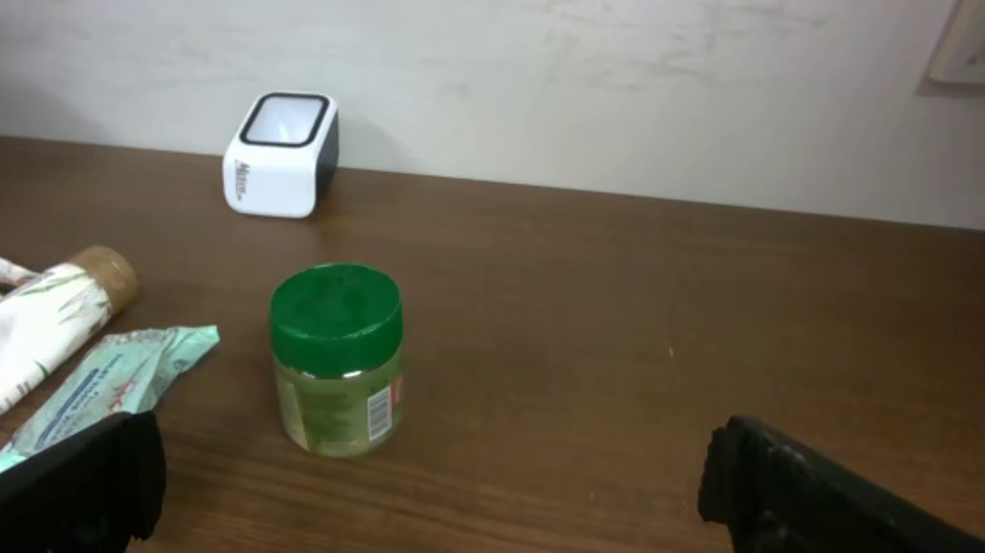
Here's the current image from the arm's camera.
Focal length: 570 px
The jar sits 0.274 m from the camera.
Taking its longest dimension, the jar measures about 0.101 m.
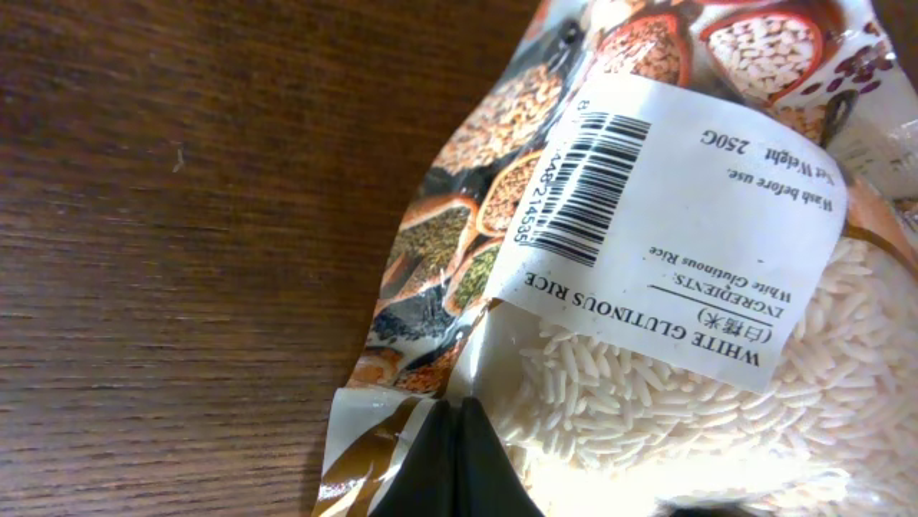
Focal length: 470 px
The white label sits 0.077 m from the camera.
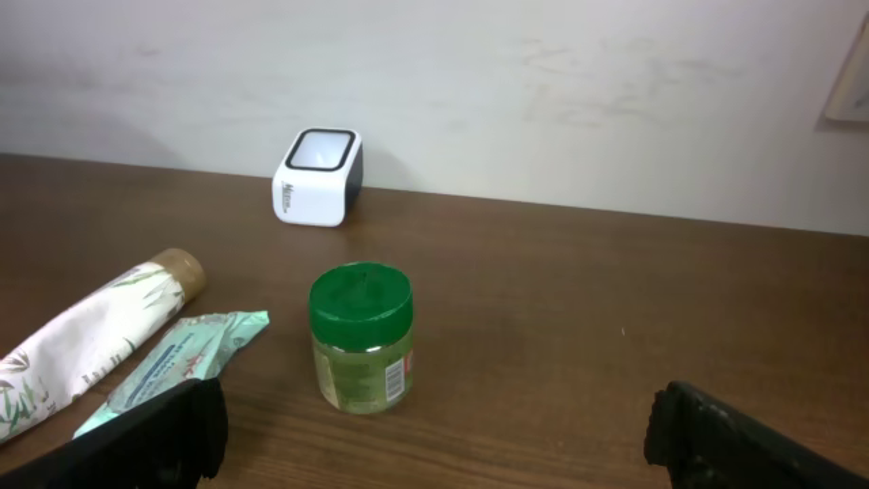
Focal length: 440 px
The packet at 192,353 sits 0.292 m from the camera.
